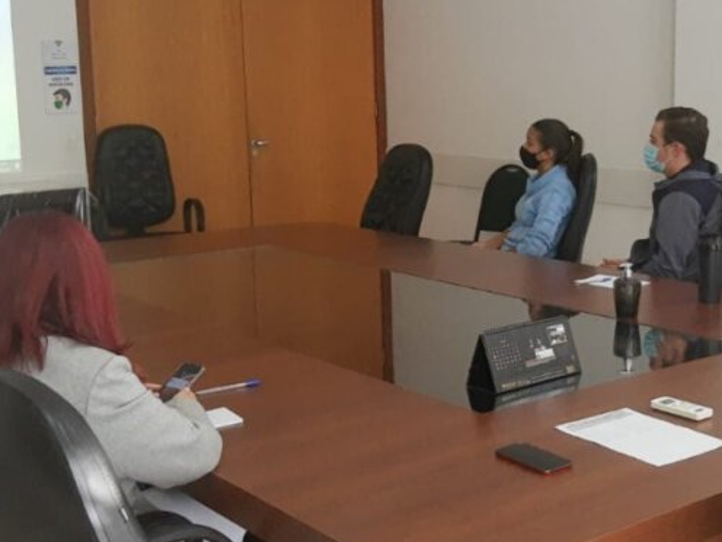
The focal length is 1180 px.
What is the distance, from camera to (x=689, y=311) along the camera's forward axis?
3266mm

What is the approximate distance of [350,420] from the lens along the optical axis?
2.34 meters

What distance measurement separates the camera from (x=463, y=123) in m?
6.92

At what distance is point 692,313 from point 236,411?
4.67ft

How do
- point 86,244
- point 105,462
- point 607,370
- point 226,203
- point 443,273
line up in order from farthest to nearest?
1. point 226,203
2. point 443,273
3. point 607,370
4. point 86,244
5. point 105,462

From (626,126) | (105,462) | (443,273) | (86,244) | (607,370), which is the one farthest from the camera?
(626,126)

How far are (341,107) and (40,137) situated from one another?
1.89 m

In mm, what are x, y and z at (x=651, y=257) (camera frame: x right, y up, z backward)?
(998, 47, -3997)

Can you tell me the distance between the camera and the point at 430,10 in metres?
7.07

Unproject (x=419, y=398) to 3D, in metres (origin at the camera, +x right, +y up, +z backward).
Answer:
(0.12, -0.27, -2.48)

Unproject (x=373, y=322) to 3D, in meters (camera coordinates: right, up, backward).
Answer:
(0.04, -0.14, -3.30)

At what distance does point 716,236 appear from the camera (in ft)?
11.6

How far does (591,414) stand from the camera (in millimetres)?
2301

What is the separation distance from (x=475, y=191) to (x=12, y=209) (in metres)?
2.55

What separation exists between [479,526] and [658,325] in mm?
1496

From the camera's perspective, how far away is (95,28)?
647 centimetres

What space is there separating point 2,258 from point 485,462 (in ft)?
2.86

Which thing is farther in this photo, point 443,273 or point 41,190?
point 41,190

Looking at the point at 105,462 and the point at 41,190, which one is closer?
the point at 105,462

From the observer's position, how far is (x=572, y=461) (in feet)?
6.65

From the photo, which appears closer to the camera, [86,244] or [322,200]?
[86,244]

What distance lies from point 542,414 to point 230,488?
0.66 m

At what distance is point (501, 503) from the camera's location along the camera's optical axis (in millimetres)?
1851
